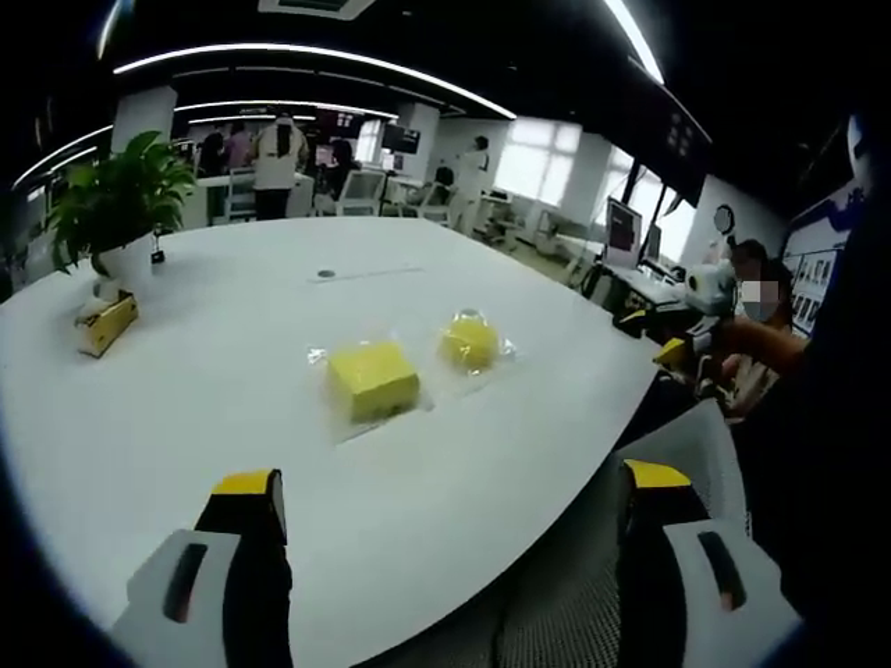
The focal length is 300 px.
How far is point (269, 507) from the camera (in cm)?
6.6
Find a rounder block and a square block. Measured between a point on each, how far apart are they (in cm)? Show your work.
Rounder block: at (472, 343), depth ≈ 41.3 cm
Square block: at (372, 379), depth ≈ 29.8 cm
Difference across the image ≈ 11.7 cm
Depth difference = 41.3 - 29.8 = 11.5 cm
Distance = √(difference across the image² + depth difference²) = √(11.7² + 11.5²) = 16.4 cm
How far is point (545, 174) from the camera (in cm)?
459.8
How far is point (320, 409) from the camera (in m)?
0.294
